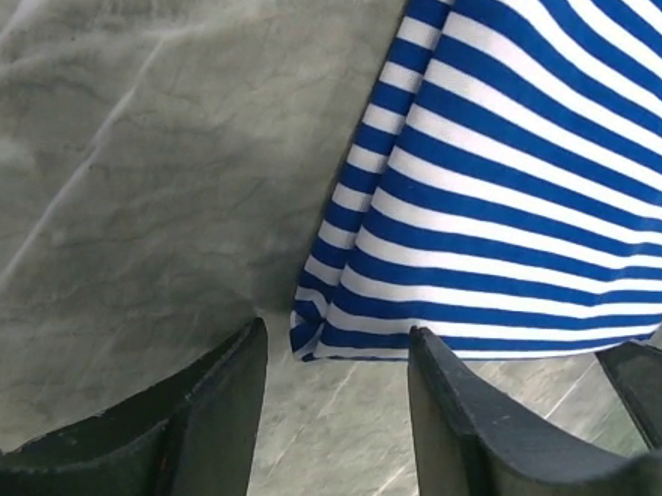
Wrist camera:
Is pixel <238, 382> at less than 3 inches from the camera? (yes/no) no
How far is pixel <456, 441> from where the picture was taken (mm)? 78 millimetres.
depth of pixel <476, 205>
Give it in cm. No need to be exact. Depth: 15 centimetres.
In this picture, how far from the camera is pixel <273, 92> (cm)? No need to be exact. Looks like 12 centimetres.
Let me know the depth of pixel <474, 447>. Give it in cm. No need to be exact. 7 centimetres or so.
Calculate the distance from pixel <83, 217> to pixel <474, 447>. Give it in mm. Somewhere around 82 millimetres.
